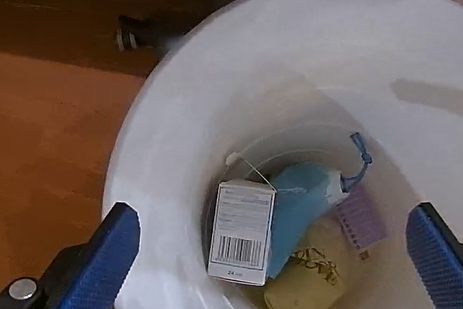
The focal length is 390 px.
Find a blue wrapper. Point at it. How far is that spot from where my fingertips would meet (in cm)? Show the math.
Where the fingertips would meet: pixel (271, 214), depth ≈ 13.1 cm
Blue wrapper: pixel (300, 212), depth ≈ 35.0 cm
Forward = object depth − fingertip depth = 35.0 − 13.1 = 21.9 cm
Right of the fingertips ≈ 2.6 cm
Down from the fingertips ≈ 5.6 cm
Distance = √(forward² + right² + down²) = √(21.9² + 2.6² + 5.6²) = 22.8 cm
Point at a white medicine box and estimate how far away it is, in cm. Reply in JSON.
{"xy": [241, 237], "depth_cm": 32.5}
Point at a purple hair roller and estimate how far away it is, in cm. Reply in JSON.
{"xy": [360, 220], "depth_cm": 39.4}
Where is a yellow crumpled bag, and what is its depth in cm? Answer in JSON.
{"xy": [312, 280], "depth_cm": 34.8}
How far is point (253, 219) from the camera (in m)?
0.32
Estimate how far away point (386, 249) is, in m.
0.38
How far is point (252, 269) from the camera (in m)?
0.32
